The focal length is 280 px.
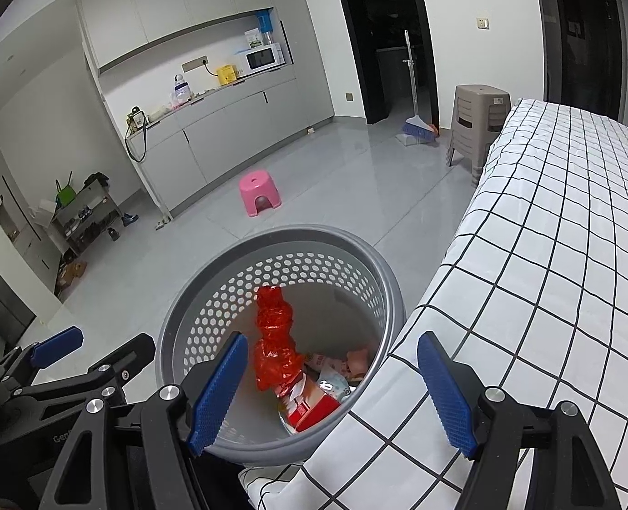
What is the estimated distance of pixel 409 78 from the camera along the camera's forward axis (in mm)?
2705

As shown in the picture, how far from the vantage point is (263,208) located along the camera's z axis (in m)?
1.868

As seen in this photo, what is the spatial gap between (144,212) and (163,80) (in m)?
1.392

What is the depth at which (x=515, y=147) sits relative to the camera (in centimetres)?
34.6

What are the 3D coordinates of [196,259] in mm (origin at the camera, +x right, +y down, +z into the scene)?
(-747, 23, 1669)

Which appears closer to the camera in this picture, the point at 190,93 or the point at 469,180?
the point at 469,180

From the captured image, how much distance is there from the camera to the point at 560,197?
0.779ft

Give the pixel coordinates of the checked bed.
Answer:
[581,257]

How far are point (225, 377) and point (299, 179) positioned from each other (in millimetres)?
2070

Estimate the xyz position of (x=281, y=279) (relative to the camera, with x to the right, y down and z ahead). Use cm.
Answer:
(-4.6, 3.5, 39.2)

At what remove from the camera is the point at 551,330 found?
14.5 cm

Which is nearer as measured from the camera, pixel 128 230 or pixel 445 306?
pixel 445 306

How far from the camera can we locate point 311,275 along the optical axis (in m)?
0.378

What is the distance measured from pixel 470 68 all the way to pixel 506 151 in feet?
6.355

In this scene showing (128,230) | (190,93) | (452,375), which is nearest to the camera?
(452,375)

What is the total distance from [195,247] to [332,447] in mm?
1830

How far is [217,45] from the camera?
199.6cm

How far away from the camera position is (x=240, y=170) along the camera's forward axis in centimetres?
248.0
